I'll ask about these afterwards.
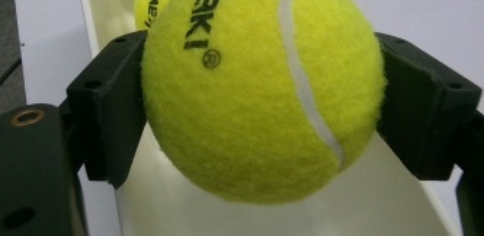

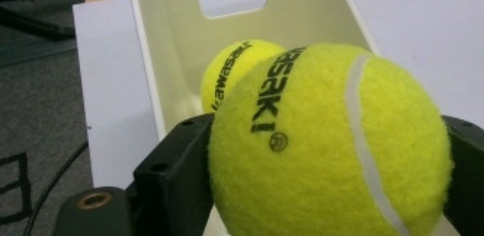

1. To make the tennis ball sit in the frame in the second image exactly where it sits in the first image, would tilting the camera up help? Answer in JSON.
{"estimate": "no"}
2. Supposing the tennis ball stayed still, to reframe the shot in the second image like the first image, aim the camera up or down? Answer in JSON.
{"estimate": "down"}
